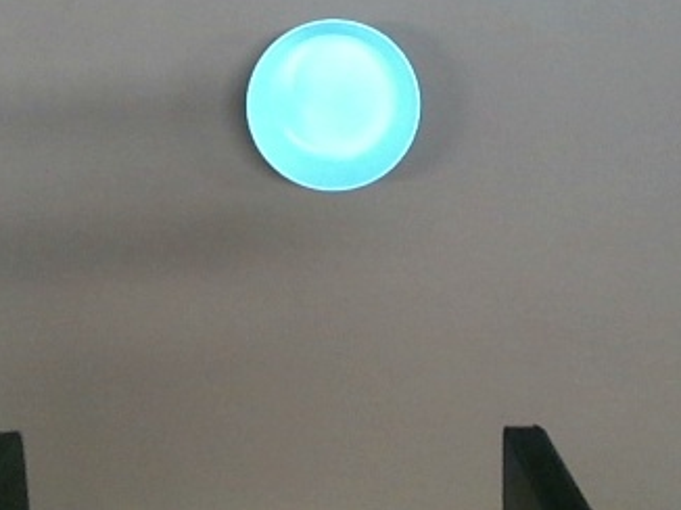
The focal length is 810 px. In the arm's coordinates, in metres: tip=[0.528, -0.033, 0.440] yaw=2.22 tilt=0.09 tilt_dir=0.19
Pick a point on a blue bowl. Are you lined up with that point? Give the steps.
Blue bowl: pixel (335, 90)
Going straight down, the gripper lands at: (320, 112)
Offset right in the image ≈ 0.011 m
Offset up in the image ≈ 0.017 m
Image right, in the arm's axes = (cos(yaw), sin(yaw)) = (cos(2.22), sin(2.22)) = (-0.605, 0.797)
Image up, in the arm's axes = (-sin(yaw), cos(yaw)) = (-0.797, -0.605)
Move = offset right × image right + offset up × image up = 0.011 × (-0.605, 0.797) + 0.017 × (-0.797, -0.605) = (-0.020, -0.002) m
Goal = tip + move = (0.528, -0.033) + (-0.020, -0.002) = (0.508, -0.035) m
Distance to move = √((-0.020)² + (-0.002)²) = 0.02010 m
Lined up (within 0.02 m)? 0.02010 ≥ 0.02, so no
